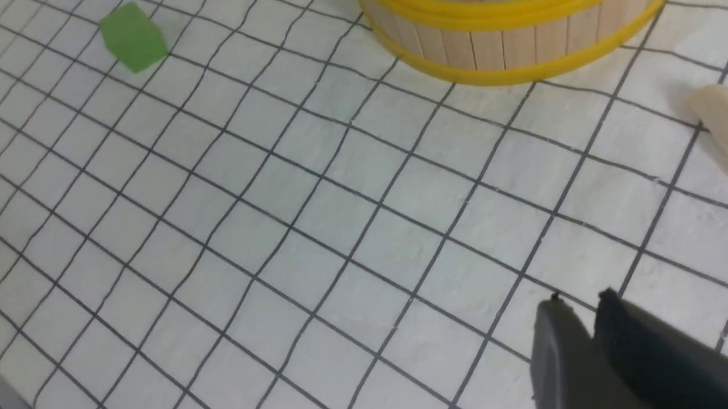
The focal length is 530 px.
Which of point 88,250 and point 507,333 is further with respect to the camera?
point 88,250

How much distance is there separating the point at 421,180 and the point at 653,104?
0.143 meters

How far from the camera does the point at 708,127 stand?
29.0 centimetres

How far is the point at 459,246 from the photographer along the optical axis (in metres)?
0.313

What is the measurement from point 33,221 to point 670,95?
46.3 cm

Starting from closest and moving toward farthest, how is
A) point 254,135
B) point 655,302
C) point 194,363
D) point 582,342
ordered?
point 582,342
point 655,302
point 194,363
point 254,135

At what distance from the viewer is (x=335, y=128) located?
0.375 m

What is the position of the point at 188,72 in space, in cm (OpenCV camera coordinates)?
(-14.4, -10.9, 44.3)

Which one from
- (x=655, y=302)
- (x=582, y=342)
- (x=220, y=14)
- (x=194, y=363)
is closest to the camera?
(x=582, y=342)

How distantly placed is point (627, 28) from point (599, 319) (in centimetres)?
28.0

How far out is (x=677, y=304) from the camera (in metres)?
0.267

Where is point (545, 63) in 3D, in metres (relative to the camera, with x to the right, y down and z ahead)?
(0.112, -0.087, 0.327)

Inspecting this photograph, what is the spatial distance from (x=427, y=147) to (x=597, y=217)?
0.112m

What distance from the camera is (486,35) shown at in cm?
30.7

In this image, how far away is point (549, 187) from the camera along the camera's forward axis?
0.311 m

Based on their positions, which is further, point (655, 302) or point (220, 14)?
point (220, 14)

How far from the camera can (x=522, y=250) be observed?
0.301 metres

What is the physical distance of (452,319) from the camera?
298 mm

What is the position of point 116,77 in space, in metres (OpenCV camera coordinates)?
(-0.213, -0.110, 0.467)

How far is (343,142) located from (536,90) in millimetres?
131

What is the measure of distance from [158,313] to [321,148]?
15.6cm

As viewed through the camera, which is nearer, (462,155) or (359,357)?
(359,357)

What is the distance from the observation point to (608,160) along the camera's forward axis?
306mm
